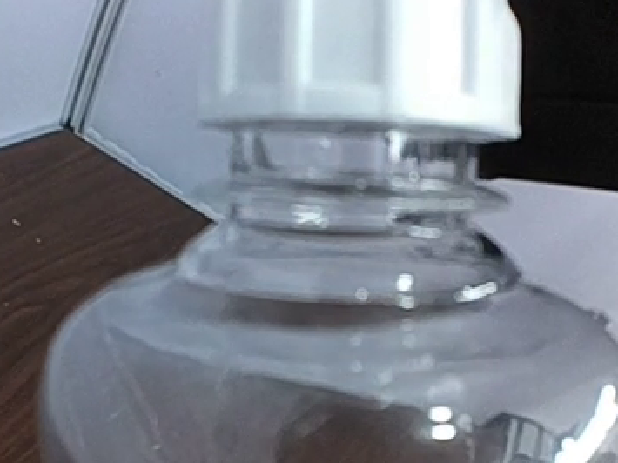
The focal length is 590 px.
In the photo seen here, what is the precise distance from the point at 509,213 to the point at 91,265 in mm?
474

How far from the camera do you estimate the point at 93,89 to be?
2.626ft

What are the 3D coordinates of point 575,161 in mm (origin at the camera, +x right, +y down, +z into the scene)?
(61, -17, 125)

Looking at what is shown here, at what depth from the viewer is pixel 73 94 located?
0.793 metres

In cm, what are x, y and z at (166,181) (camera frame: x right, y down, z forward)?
(-20.1, -7.2, 81.3)

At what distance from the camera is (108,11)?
2.431 ft

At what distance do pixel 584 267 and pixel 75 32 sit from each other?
0.721m

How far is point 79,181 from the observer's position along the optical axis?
0.674 m

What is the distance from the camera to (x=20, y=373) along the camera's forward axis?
410mm

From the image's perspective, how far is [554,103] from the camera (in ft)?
0.412

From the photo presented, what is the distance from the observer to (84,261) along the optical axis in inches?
21.88

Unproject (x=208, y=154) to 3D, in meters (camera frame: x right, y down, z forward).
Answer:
(-0.134, -0.105, 0.775)

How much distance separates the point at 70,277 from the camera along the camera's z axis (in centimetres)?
52.8

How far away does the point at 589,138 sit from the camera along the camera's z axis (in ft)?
0.398

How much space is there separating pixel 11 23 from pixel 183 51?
0.229 metres
